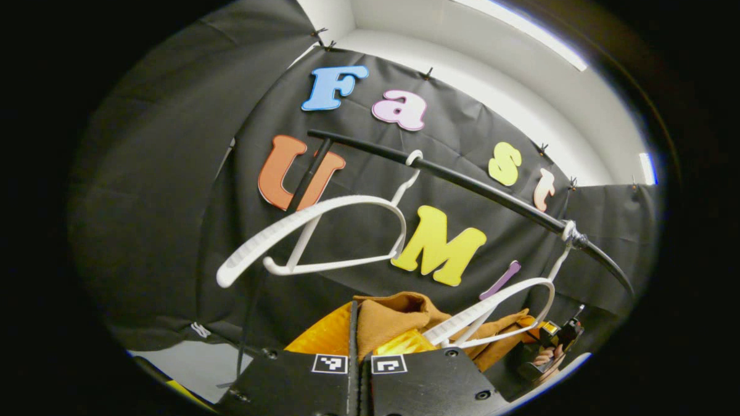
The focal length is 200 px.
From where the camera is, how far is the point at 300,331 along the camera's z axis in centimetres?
64.5

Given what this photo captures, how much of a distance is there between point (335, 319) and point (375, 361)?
52mm

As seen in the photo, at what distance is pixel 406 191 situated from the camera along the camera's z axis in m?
0.660

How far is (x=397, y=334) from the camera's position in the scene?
0.083 meters

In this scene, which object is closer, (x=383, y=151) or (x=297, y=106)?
(x=383, y=151)

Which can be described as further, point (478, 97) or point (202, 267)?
point (478, 97)

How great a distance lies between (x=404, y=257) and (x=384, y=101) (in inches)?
26.78

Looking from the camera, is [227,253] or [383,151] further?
[227,253]

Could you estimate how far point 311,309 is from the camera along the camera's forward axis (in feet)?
2.082

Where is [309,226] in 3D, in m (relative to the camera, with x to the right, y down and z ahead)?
(-0.038, 0.013, 0.119)

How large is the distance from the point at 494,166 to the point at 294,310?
1.048 metres

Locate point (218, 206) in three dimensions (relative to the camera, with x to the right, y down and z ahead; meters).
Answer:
(-0.592, -0.015, 0.601)

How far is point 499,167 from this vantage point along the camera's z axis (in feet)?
2.211

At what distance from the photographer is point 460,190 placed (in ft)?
2.193

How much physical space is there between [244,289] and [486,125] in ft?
4.344

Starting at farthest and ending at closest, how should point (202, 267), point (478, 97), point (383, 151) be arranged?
point (478, 97), point (202, 267), point (383, 151)

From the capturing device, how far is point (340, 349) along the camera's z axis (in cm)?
7.2

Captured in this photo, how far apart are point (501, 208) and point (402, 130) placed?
1.717 feet

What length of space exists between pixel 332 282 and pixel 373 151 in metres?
0.551

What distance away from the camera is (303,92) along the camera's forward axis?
25.23 inches

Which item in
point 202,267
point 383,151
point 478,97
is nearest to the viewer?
point 383,151

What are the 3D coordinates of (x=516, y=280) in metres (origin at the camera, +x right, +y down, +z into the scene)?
(0.700, 0.379, 0.671)

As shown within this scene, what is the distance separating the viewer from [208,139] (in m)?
0.461
